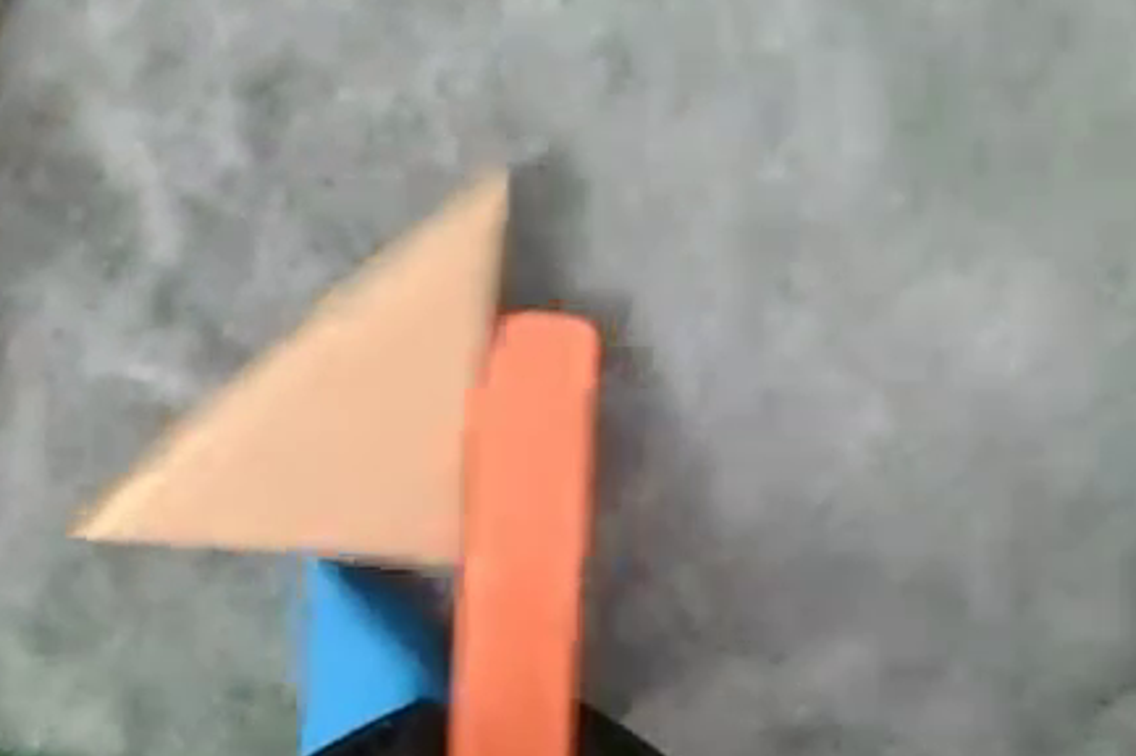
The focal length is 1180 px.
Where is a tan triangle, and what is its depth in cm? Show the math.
Position in the image: (324, 426)
Edge pixels: (281, 342), (457, 547)
Apparent span = sqrt((457 - 281)**2 + (547 - 342)**2) = 270 px
Physical span ~ 2.4 cm
Distance from the camera = focal length * physical span / apparent span = 1180 * 2.4 / 270 = 10.5 cm
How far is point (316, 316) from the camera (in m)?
0.10
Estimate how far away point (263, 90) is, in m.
0.10
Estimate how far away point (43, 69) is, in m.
0.10
